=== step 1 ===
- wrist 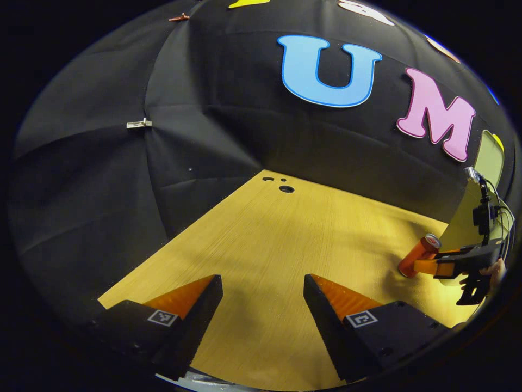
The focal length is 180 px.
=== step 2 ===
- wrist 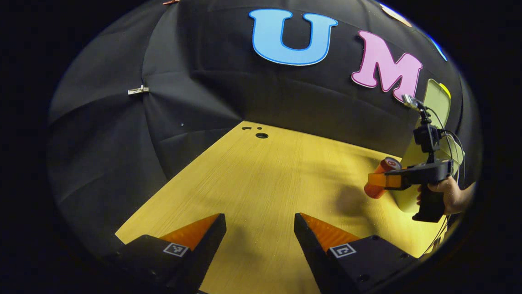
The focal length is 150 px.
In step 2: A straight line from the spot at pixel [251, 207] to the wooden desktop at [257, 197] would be 0.04 m long.
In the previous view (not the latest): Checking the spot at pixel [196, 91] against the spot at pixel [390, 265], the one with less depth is the spot at pixel [390, 265].
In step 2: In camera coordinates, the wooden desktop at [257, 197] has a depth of 0.33 m.
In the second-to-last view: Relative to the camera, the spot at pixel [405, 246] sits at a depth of 0.37 m.
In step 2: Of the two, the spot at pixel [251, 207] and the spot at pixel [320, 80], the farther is the spot at pixel [320, 80].
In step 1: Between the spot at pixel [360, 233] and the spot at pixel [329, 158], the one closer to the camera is the spot at pixel [360, 233].
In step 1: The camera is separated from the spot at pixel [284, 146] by 0.63 m.
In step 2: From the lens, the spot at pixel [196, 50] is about 0.50 m away.
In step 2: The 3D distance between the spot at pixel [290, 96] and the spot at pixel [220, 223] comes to 0.58 m.
